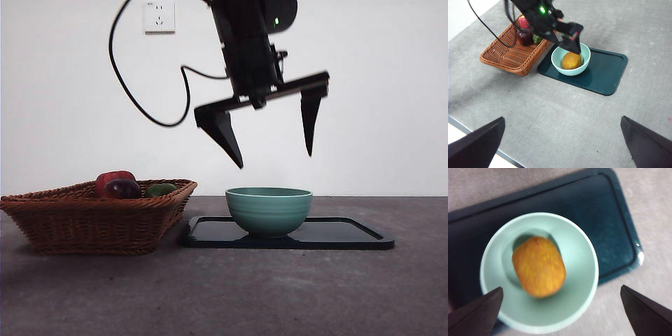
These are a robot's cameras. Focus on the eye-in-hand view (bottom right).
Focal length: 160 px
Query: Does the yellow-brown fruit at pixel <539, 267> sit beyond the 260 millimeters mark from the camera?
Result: nope
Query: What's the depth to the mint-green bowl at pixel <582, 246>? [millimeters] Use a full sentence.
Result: Relative to the camera, the mint-green bowl at pixel <582, 246> sits at a depth of 190 millimeters.
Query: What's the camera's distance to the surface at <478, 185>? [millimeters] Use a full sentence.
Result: The distance from the camera to the surface at <478, 185> is 214 millimeters.
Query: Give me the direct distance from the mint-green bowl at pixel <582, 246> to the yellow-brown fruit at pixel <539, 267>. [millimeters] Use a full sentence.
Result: The vector from the mint-green bowl at pixel <582, 246> to the yellow-brown fruit at pixel <539, 267> has a length of 57 millimeters.
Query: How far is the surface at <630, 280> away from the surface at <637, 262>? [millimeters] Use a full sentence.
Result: A straight line from the surface at <630, 280> to the surface at <637, 262> would be 31 millimeters long.
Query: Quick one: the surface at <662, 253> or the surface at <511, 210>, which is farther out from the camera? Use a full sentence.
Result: Comparing the surface at <662, 253> and the surface at <511, 210>, the more distant object is the surface at <662, 253>.
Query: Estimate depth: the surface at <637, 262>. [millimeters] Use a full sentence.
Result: Looking through the camera, the surface at <637, 262> is about 246 millimeters away.
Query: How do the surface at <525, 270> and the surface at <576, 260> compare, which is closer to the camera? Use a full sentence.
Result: Between the surface at <525, 270> and the surface at <576, 260>, the lens is nearest to the surface at <525, 270>.
